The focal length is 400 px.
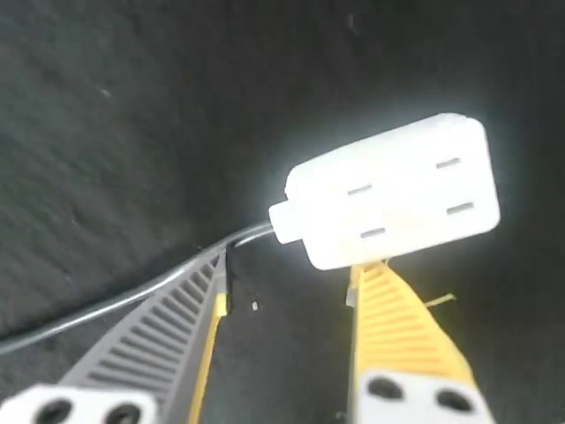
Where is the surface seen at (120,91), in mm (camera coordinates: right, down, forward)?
(-46, -35, 121)

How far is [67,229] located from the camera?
13.6 centimetres

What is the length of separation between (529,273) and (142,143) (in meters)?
0.14

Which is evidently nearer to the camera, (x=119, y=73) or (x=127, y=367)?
(x=127, y=367)

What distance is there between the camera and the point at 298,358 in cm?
14.8

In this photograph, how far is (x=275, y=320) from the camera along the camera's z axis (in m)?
0.14

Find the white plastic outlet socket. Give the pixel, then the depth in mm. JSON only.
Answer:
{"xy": [388, 190], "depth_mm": 101}

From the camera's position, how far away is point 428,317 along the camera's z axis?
9.4 centimetres

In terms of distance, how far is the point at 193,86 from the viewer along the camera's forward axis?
4.73 inches

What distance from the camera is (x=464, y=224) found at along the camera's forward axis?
0.333 ft

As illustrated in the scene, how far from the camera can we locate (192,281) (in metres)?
0.11

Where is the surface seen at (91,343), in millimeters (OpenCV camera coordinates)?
(-67, 50, 148)

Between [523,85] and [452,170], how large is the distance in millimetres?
45

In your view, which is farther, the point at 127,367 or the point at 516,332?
the point at 516,332

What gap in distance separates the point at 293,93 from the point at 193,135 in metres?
0.03

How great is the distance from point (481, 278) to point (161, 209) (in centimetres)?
11.0

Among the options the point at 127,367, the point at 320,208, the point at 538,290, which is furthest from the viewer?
the point at 538,290

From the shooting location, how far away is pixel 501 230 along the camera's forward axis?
132mm
